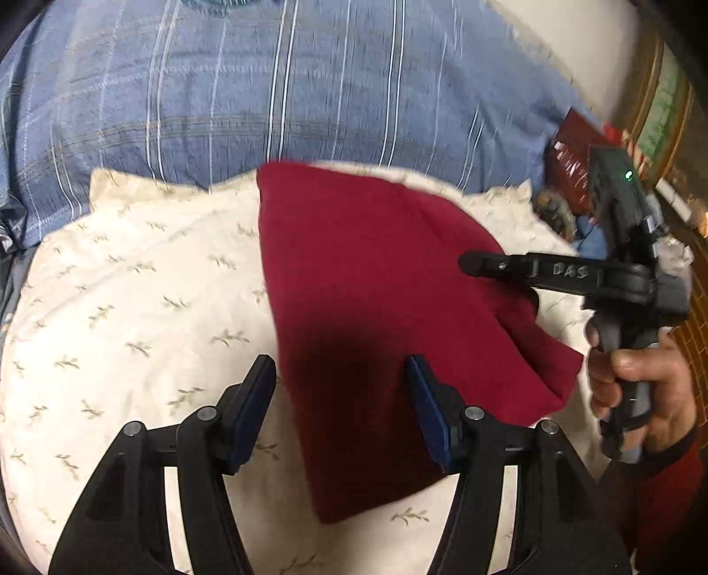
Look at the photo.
pixel (325, 392) vs pixel (534, 213) farther - pixel (534, 213)
d(pixel (248, 442), pixel (364, 310)) - 4 inches
distance from camera to pixel (288, 356) - 5 inches
pixel (165, 200) distance from pixel (288, 356) - 10 inches
